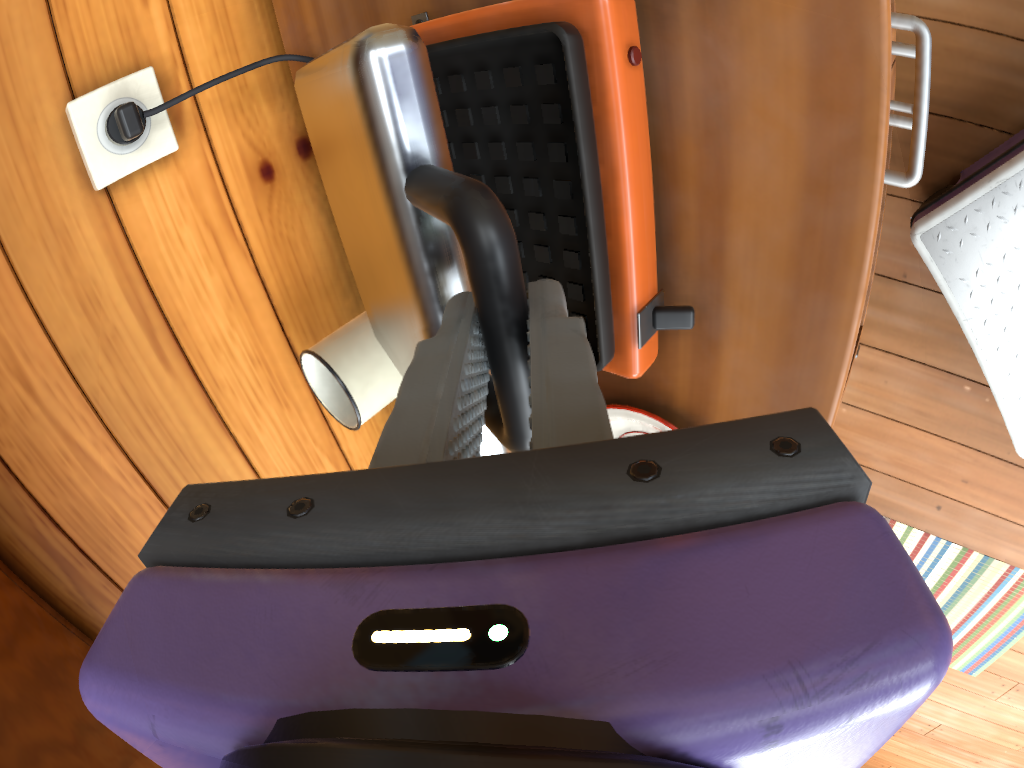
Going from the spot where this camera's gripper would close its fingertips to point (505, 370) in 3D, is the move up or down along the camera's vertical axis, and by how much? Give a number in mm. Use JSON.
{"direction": "down", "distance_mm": 19}

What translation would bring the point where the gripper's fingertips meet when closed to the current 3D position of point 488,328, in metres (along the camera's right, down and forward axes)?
(-0.006, 0.007, -0.029)

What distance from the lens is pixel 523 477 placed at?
72 mm

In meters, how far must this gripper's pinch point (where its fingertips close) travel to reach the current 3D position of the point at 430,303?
0.04

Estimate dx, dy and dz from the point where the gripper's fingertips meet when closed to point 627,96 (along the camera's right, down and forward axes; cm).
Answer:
(5.4, -10.8, 2.8)

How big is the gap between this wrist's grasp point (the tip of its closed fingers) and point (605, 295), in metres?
0.10

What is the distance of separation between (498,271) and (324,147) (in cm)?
16.9

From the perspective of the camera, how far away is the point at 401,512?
70 millimetres

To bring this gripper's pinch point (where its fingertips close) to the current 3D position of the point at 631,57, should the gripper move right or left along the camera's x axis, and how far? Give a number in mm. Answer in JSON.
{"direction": "right", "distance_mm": 55}

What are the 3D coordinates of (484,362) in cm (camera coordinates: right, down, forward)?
(-0.9, -0.7, 16.6)

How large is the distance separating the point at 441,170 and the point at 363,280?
0.545 ft

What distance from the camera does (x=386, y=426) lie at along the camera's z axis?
11.1 centimetres

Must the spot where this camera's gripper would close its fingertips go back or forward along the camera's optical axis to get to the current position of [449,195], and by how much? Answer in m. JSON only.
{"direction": "back", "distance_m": 0.044}

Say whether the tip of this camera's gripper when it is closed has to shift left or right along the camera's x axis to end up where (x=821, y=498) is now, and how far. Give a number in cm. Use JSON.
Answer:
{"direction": "right", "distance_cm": 4.0}

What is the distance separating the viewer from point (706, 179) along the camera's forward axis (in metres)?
0.25

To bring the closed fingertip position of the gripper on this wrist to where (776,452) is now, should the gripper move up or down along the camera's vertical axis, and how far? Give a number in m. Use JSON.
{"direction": "down", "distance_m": 0.033}

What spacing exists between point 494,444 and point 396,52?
0.17 meters

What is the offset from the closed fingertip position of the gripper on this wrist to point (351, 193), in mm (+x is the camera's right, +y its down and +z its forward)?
(-74, -65, 43)

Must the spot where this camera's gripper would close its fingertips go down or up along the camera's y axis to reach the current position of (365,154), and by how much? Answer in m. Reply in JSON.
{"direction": "up", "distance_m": 0.059}

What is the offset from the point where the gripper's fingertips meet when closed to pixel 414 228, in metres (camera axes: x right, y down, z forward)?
(-0.034, -0.032, -0.004)
